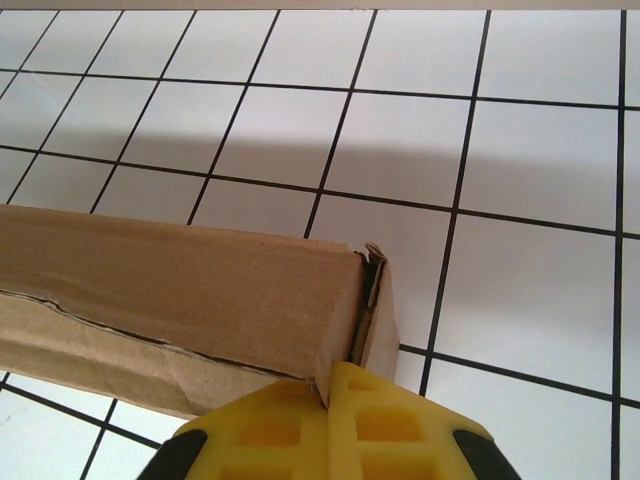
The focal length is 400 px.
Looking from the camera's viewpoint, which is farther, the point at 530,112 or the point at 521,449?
the point at 530,112

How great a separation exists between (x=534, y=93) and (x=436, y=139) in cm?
8.2

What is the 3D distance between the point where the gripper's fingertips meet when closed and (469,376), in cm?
17.0

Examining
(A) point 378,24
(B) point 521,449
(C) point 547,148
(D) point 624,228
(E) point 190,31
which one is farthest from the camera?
(E) point 190,31

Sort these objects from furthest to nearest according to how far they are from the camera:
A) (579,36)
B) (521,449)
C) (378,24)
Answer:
(378,24)
(579,36)
(521,449)

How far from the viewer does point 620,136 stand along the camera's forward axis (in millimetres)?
270

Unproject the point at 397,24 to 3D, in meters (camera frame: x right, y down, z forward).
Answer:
(0.070, -0.199, 0.355)

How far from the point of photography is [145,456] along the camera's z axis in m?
0.25

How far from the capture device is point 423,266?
0.868 ft

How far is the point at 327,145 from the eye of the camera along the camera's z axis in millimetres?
320

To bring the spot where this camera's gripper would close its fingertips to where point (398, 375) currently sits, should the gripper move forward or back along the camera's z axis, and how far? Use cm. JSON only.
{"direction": "forward", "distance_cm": 14.8}

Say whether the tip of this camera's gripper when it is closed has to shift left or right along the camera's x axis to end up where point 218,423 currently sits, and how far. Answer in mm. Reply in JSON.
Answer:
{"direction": "left", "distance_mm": 19}

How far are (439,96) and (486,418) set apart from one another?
0.775 ft

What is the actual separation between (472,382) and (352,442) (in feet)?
0.65

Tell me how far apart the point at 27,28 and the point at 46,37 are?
4.3 cm

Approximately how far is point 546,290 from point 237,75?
317 mm

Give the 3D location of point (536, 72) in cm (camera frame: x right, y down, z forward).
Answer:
(16.9, -13.4, 30.5)

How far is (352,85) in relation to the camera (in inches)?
13.32

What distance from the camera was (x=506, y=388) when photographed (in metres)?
0.23

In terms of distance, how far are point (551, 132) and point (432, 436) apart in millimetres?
289

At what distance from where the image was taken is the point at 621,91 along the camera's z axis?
0.929 feet

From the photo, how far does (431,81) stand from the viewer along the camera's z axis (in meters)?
0.32

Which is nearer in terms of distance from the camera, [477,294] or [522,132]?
[477,294]

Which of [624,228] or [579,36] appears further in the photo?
[579,36]

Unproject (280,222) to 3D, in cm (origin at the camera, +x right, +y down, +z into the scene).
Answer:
(-3.0, -1.6, 30.1)

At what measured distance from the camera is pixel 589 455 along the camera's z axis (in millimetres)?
206

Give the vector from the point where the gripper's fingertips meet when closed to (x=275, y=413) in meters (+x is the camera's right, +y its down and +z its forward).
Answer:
(-0.010, -0.004, -0.023)
